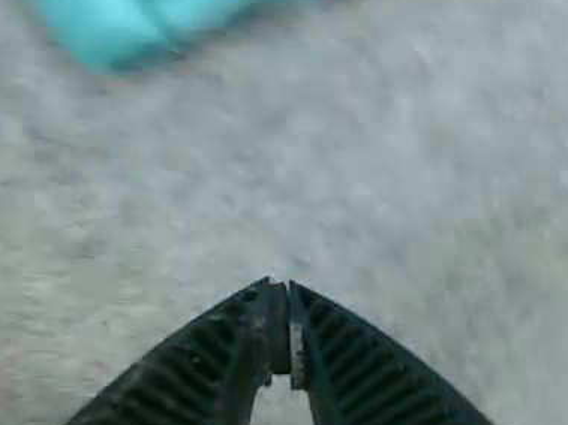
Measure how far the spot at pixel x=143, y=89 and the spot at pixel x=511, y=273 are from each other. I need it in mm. Best guess: 189 mm.
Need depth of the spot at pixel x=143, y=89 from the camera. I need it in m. Roughly 0.249 m.
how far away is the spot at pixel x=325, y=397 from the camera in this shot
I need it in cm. Looks like 10.2 cm.
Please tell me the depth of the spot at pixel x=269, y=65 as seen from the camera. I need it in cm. That's 25.9 cm.
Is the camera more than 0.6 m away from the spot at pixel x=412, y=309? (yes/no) no
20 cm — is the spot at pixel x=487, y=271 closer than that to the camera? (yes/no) no
